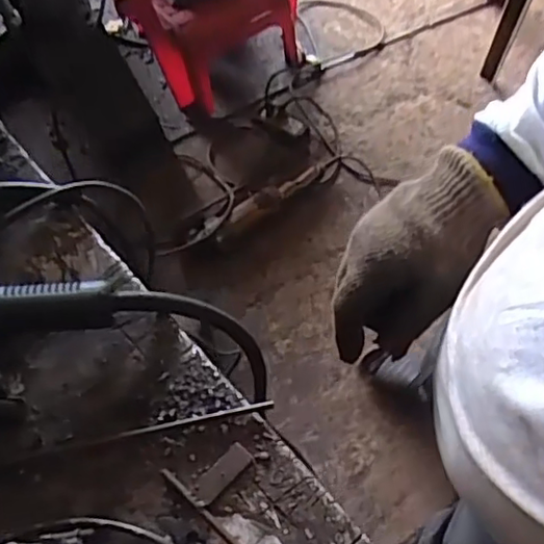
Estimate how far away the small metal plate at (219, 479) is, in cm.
42.0
